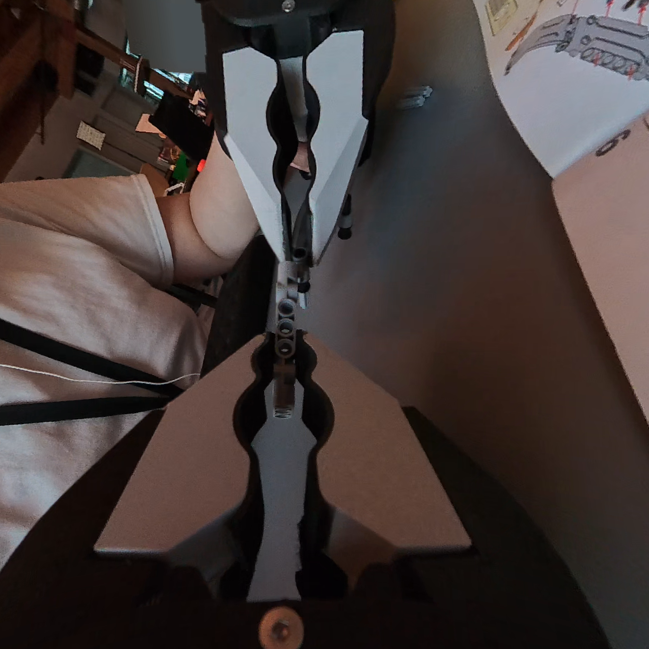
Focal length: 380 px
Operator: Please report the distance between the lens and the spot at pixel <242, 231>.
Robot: Looks like 41.5 centimeters.
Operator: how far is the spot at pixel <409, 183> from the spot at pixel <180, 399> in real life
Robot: Straight line: 15.5 centimeters.
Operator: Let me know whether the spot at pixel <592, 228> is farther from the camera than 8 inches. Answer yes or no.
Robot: no
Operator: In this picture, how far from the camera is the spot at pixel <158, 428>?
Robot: 8.3 centimeters, roughly.
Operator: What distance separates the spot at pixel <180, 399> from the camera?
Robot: Estimated at 9.4 centimeters.
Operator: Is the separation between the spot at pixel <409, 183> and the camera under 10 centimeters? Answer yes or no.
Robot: no
